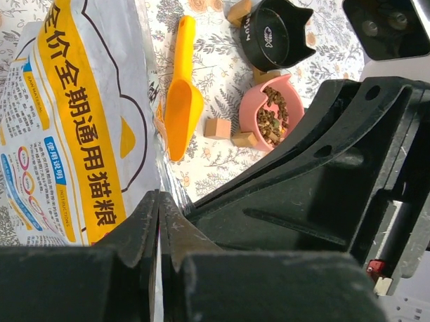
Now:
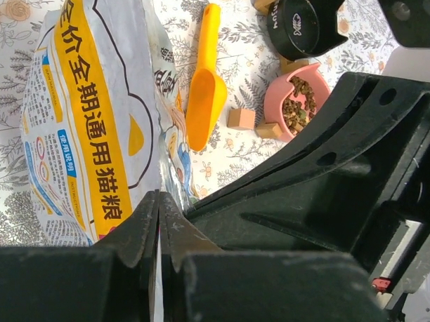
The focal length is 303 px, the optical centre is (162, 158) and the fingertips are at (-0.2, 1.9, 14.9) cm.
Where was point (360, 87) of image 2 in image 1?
[340, 90]
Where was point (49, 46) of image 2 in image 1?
[32, 52]
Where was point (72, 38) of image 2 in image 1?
[58, 44]
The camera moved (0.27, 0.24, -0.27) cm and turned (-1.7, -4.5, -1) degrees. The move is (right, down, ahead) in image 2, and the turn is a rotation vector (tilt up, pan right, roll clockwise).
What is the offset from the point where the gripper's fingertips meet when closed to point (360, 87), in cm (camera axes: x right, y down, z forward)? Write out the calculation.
Match in image 1: (340, 90)
Lens distortion: too large to triangulate
Depth by eye ≈ 14.5 cm
Right of the camera ≈ 9.6 cm
Down from the camera ≈ -3.5 cm
Offset = (right, down, depth) − fingertips = (9.6, -3.5, 14.5) − (-0.2, 1.9, 14.9) = (9.8, -5.4, -0.4) cm
Between the fingers? no
